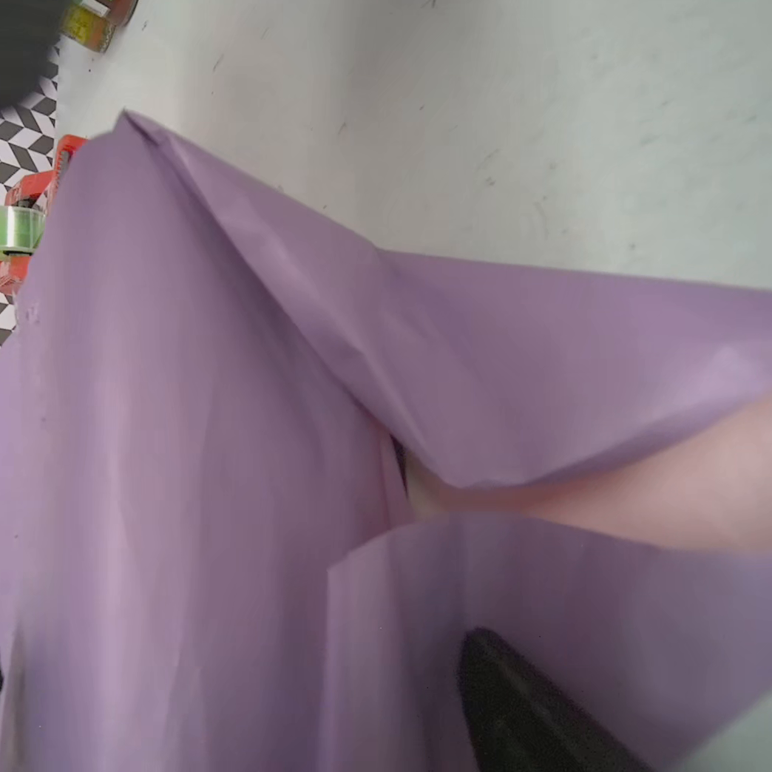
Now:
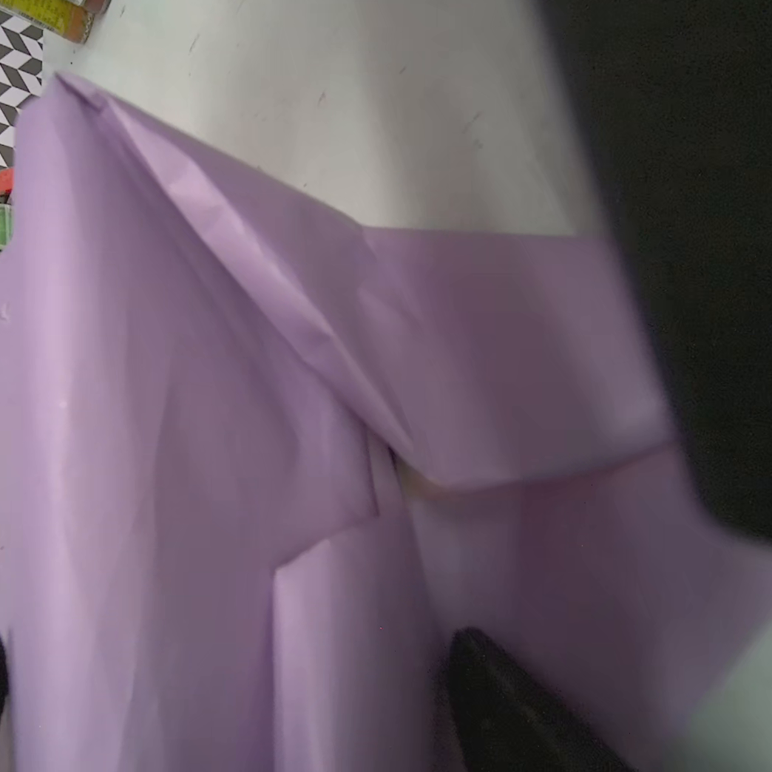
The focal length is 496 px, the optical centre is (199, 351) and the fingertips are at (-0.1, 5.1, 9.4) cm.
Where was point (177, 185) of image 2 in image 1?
[227, 213]
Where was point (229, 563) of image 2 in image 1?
[260, 553]
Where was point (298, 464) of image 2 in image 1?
[323, 467]
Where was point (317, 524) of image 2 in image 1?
[336, 522]
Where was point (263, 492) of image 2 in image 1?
[290, 491]
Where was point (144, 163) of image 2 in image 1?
[198, 193]
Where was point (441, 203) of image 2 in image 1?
[453, 232]
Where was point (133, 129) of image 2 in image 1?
[190, 163]
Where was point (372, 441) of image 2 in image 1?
[385, 444]
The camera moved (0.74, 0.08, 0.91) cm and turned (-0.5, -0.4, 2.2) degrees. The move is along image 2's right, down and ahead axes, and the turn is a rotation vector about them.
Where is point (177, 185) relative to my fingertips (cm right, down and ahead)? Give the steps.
Same point in image 1: (227, 213)
Lens distortion: small
With the camera's turn undone = (227, 213) rotated by (0.5, 0.4, -2.2) degrees = (225, 207)
Parallax in x = 225 - 177 = 48 px
Pixels from centre = 225 - 199 = 26 px
Depth = (focal length · move right - pixels from centre · move ahead) / parallax = (496 · 0.74 - 26 · 0.91) / 48 = (367.04 - 23.66) / 48 = 343.38 / 48 = 7.2 cm
Right of the camera = (x - centre x) · depth / focal length = (177 - 199) · 7.2 / 496 = -0.3 cm
Down from the camera = (y - centre y) · depth / focal length = (185 - 351) · 7.2 / 496 = -2.4 cm
From the fingertips = (right, down, depth) - fingertips = (-0.3, -2.4, 7.2) - (-0.1, 5.1, 9.4) = (-0.2, -7.5, -2.2) cm
Between the fingers? no
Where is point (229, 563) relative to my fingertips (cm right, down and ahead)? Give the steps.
Same point in image 1: (260, 553)
Lens distortion: small
With the camera's turn undone = (260, 553) rotated by (0.5, 0.4, -2.2) degrees = (271, 546)
Parallax in x = 271 - 229 = 42 px
Pixels from centre = 271 - 199 = 72 px
Depth = (focal length · move right - pixels from centre · move ahead) / parallax = (496 · 0.74 - 72 · 0.91) / 42 = (367.04 - 65.52) / 42 = 301.52 / 42 = 7.2 cm
Right of the camera ≈ 0.4 cm
Down from the camera ≈ 2.9 cm
From the fingertips = (right, down, depth) - fingertips = (0.4, 2.9, 7.2) - (-0.1, 5.1, 9.4) = (0.5, -2.2, -2.2) cm
Between the fingers? no
